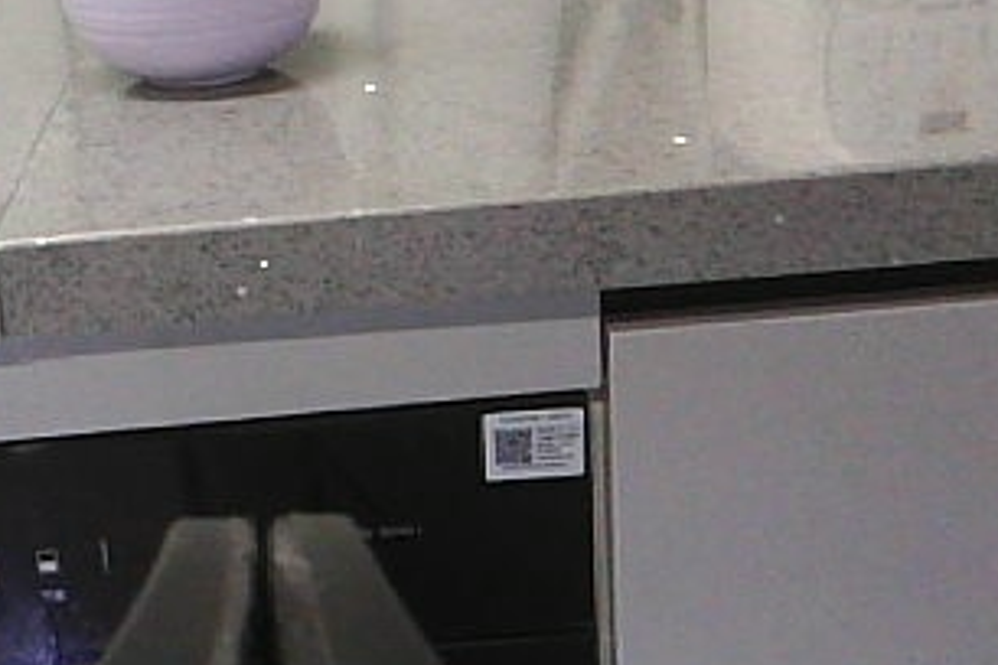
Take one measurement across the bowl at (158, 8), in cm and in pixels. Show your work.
True size: about 11.6 cm
Endpoints: (63, 8), (314, 8)
Size in pixels = 314 - 63 = 251 px
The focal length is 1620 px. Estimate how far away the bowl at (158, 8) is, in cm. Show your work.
Depth = focal length * true size / size in pixels = 1620 * 11.6 / 251 = 74.9 cm
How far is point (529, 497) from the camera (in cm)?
65.0
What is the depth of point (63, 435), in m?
0.641
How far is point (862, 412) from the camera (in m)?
0.627
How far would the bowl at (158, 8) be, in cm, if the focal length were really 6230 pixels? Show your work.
Depth = focal length * true size / size in pixels = 6230 * 11.6 / 251 = 287.9 cm
